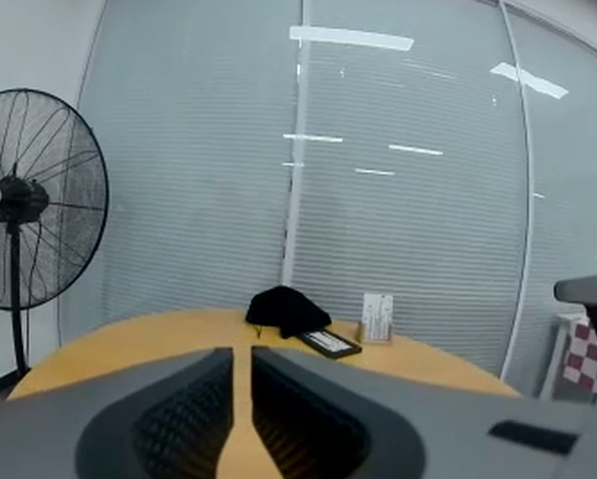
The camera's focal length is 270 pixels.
Input: Compute the depth of the surface at (260, 87) in camera coordinates. Give it in meters.
Output: It's roughly 1.002 metres from the lens.
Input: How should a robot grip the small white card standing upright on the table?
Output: Gently, without bending it
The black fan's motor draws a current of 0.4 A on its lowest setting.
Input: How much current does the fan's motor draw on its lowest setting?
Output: The fan's motor draws 0.4 A on its lowest setting.
Input: Say the depth of the surface at (260, 34). Give it in meters.
Output: It's 0.990 metres away.
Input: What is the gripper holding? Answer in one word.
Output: Nothing
Input: I want the one farther from the camera, the standing fan near (17, 198) or the surface at (121, 67).
Output: the surface at (121, 67)
Input: Guess how far the small card stand near (377, 318) is from the lens. Give it in meters.
Output: Its depth is about 0.786 metres.
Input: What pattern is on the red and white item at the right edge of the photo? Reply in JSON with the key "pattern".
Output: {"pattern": "checkered"}
